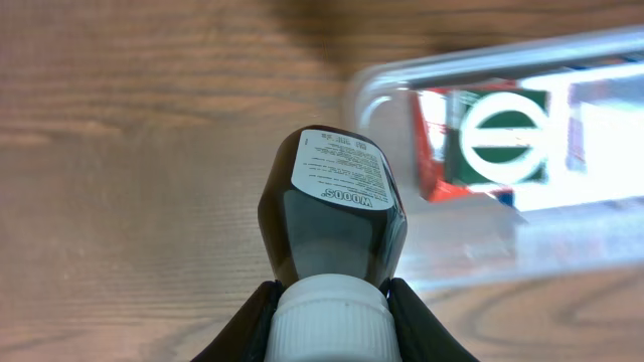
The container located at x=473, y=246 is less than 140 mm from camera, true? True or false?
=> False
Is it the spot at pixel x=180, y=301 or the spot at pixel x=278, y=263 that's closer to the camera?
=> Closer: the spot at pixel x=278, y=263
I'm trying to figure out if the dark bottle located at x=337, y=217 or the spot at pixel x=197, y=322 is closer to the camera. Which?
=> The dark bottle located at x=337, y=217 sits closer.
What distance separates the spot at pixel x=265, y=316 from the camera? A rough figure will do.
=> Around 75 mm.
the spot at pixel x=478, y=290 further than 510 mm from cam
True or false?
=> False
What depth would a depth sensor at the camera report for the spot at pixel x=350, y=76? A rough figure will do.
=> Roughly 261 mm from the viewpoint.
quick q: the spot at pixel x=251, y=136 under 200 mm from the cam? True or false?
=> False
